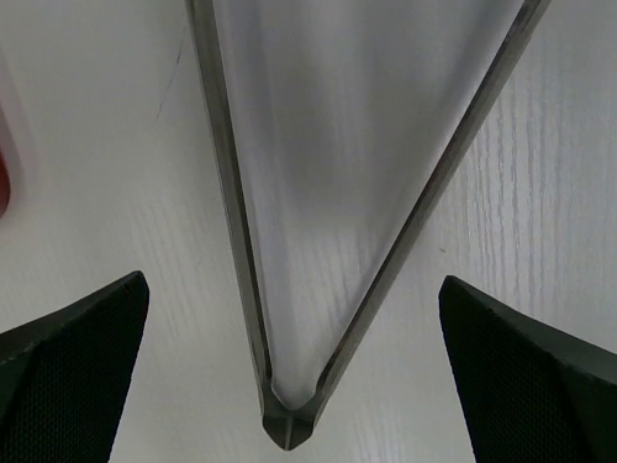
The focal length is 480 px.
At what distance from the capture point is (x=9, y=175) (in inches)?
8.17

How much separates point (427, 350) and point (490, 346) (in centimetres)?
10.6

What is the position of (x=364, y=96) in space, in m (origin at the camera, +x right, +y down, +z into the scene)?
(0.021, -0.050, 0.179)

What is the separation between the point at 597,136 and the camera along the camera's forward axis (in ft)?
0.570

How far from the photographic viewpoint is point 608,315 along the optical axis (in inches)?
7.75

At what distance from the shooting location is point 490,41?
16.7 cm

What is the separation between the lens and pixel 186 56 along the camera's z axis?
181mm

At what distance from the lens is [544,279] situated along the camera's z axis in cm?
19.5

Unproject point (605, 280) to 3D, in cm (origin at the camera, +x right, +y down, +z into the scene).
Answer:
(11.8, 2.0, 19.2)

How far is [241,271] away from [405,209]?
0.245 ft

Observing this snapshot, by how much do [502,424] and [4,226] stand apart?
0.218 metres

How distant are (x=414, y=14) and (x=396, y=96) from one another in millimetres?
28

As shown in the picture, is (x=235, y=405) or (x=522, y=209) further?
(x=235, y=405)

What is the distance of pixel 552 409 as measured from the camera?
84 mm

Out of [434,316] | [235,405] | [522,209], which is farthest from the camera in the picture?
[235,405]

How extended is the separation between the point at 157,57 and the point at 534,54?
0.451 ft

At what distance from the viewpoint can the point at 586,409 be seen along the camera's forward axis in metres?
0.074

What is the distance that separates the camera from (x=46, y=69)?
189mm

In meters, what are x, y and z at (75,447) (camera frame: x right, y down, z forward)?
(-0.050, 0.046, 0.102)

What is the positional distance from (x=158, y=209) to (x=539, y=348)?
0.523ft

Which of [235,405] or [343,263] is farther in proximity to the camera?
[235,405]

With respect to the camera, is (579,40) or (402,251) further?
(402,251)

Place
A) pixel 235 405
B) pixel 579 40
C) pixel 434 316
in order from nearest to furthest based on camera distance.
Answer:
pixel 579 40
pixel 434 316
pixel 235 405
